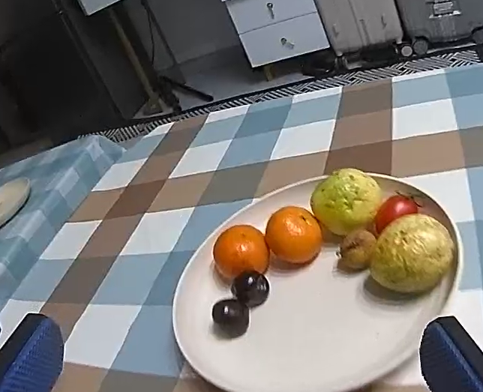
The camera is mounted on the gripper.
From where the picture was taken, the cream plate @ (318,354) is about 270mm away.
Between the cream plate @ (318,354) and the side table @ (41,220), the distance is 741mm.
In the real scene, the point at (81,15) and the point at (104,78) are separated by 340mm, point to point.
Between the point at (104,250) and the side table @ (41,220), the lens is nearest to the point at (104,250).
